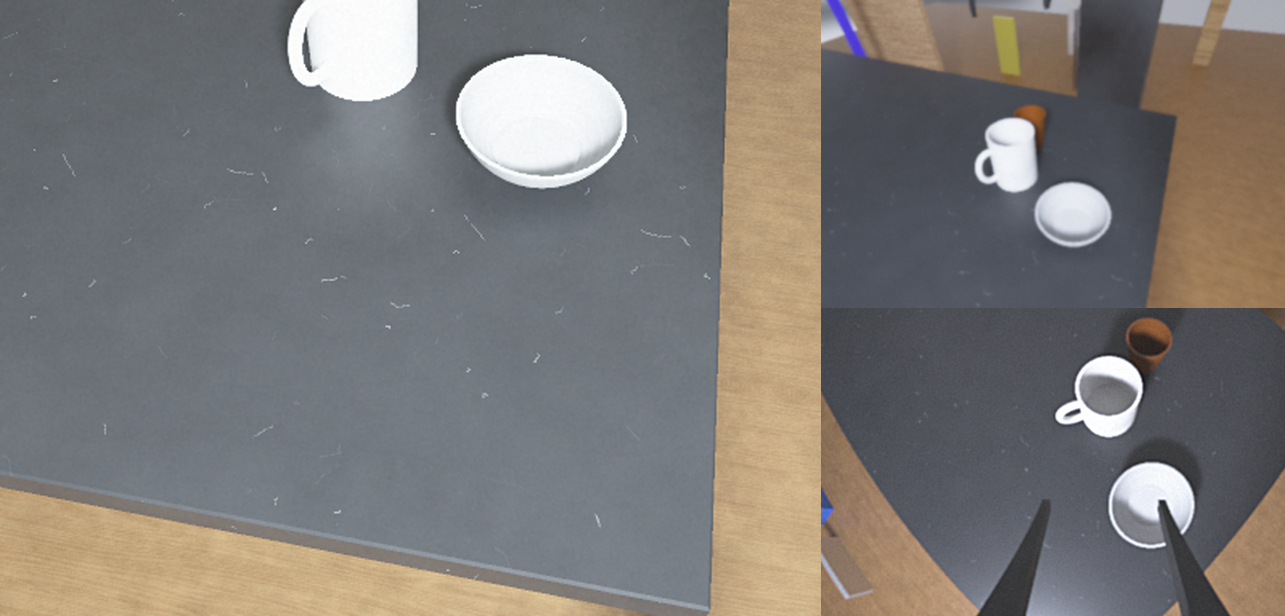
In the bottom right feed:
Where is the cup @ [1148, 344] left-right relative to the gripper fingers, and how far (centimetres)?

7.3 right

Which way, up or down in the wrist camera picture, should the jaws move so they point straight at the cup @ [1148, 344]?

up

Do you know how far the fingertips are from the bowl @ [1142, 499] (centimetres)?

34.6

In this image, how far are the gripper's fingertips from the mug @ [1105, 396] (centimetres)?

38.3

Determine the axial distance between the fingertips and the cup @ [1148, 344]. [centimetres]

41.4

